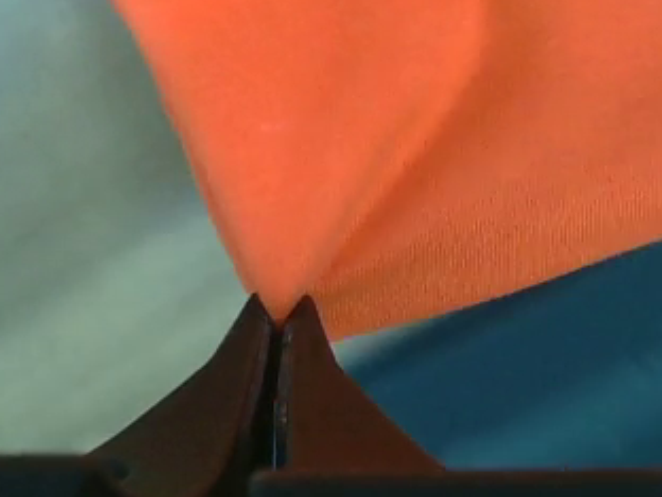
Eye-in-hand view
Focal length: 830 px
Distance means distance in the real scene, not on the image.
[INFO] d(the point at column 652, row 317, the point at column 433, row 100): 11.9 centimetres
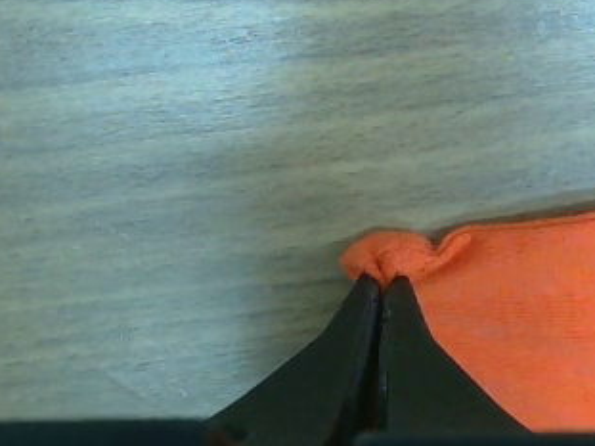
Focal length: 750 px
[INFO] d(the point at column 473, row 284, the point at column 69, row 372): 8.5 centimetres
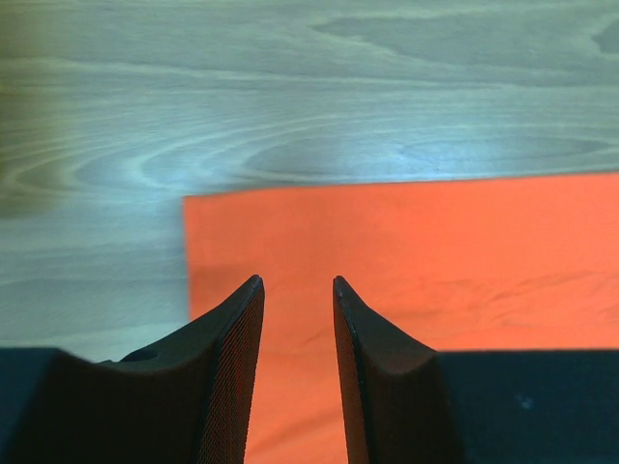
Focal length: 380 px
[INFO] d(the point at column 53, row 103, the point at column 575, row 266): 34.2 centimetres
